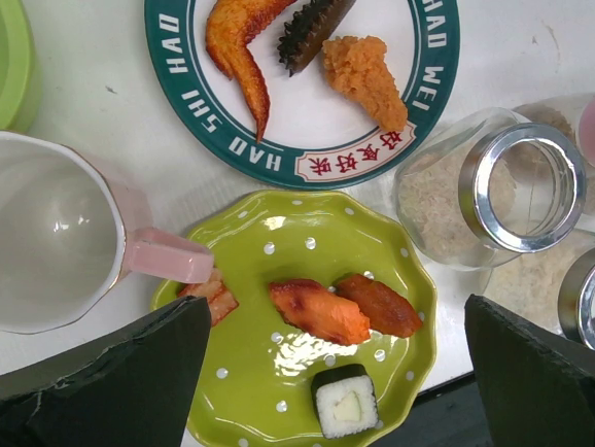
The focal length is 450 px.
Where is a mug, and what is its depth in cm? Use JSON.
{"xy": [26, 231], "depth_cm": 25.2}
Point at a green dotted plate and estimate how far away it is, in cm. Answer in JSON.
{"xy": [289, 236], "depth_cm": 30.6}
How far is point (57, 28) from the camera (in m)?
0.27
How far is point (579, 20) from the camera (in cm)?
34.3
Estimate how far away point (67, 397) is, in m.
0.07
